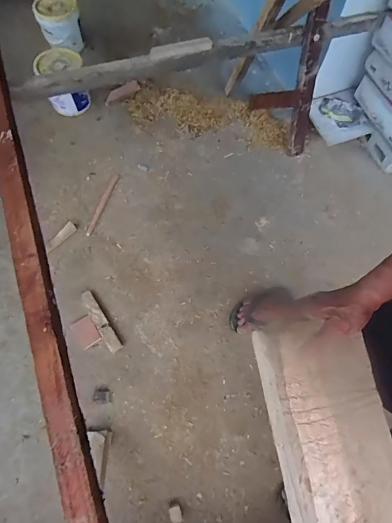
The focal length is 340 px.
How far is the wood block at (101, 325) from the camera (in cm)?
115.4
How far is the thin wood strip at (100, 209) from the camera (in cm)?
134.0
